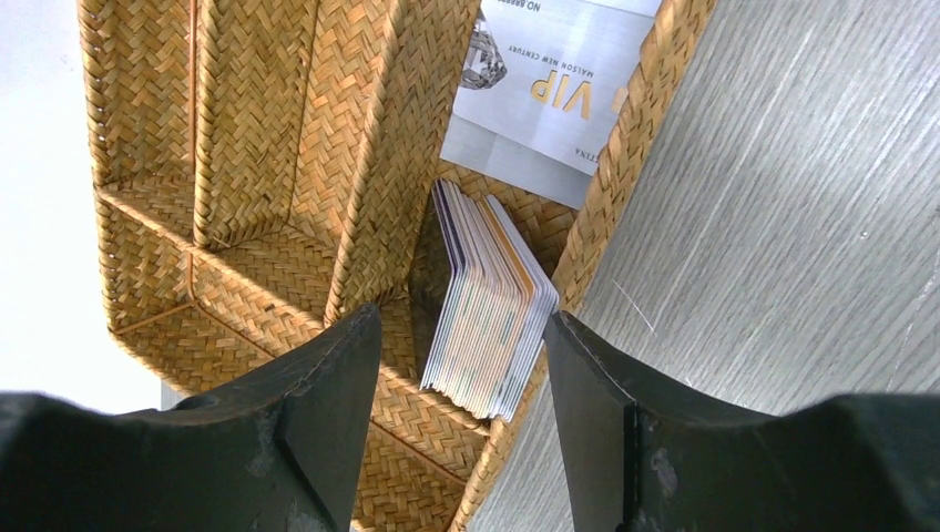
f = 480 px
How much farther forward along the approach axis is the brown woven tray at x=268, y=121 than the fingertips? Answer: About 122 millimeters, forward only.
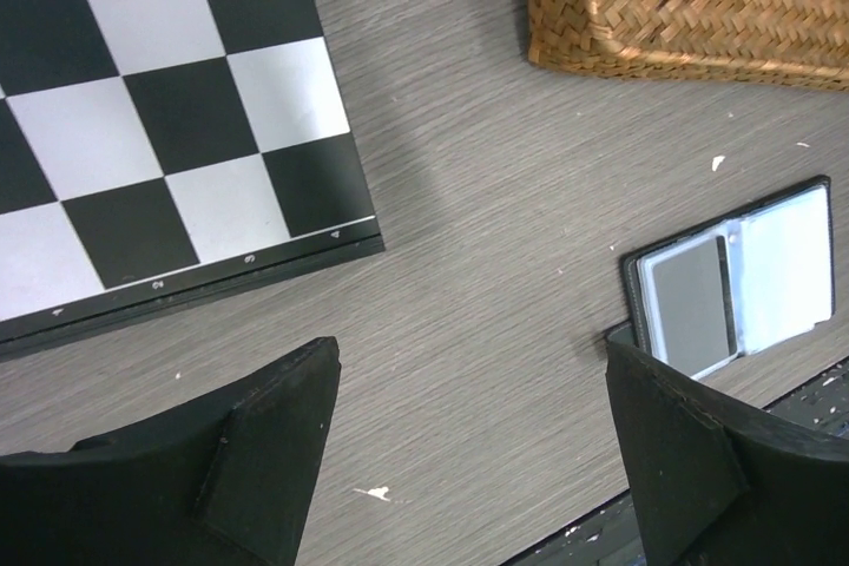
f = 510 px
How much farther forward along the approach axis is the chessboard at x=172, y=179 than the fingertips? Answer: About 71 millimeters, forward only.
